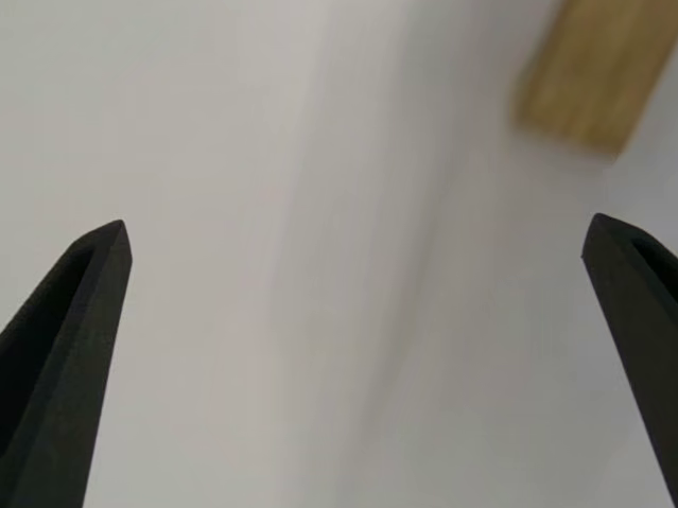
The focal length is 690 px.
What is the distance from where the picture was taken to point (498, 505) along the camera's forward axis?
267 mm

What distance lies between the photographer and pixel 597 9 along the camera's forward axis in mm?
155

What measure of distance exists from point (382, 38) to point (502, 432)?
146 mm

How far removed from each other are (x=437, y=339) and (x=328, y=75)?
0.098 metres

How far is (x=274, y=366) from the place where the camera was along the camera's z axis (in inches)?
10.18

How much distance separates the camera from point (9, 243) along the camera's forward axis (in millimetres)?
258

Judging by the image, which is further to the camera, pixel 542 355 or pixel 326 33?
pixel 542 355

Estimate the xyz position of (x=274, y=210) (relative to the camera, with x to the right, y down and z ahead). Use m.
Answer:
(-0.022, -0.015, 0.232)

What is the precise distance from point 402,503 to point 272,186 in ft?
0.461

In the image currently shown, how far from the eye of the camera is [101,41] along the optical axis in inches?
8.62

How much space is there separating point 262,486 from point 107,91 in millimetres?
169

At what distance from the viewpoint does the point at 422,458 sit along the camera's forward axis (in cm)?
26.4

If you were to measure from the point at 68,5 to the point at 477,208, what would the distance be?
0.476ft

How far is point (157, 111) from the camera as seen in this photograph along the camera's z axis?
0.740 ft

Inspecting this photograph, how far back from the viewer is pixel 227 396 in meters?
0.269

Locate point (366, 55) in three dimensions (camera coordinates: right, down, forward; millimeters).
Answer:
(8, -59, 206)

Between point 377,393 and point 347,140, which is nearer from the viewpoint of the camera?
point 347,140

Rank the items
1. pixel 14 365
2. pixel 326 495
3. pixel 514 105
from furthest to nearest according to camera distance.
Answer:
pixel 326 495 > pixel 514 105 > pixel 14 365

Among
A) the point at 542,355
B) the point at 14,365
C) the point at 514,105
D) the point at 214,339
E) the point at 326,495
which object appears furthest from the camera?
the point at 326,495

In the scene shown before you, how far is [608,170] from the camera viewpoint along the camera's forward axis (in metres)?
0.207

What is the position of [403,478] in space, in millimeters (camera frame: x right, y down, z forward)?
(25, 89, 270)

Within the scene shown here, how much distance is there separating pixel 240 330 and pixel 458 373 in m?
0.082
